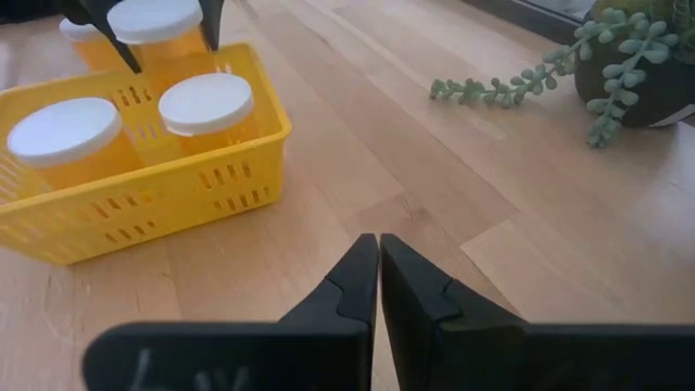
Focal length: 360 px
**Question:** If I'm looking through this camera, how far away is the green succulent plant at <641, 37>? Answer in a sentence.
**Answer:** Looking through the camera, the green succulent plant at <641, 37> is about 21.1 cm away.

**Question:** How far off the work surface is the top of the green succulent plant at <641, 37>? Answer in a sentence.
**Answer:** Measured up from the work surface, the highest point of the green succulent plant at <641, 37> is at 7.3 cm.

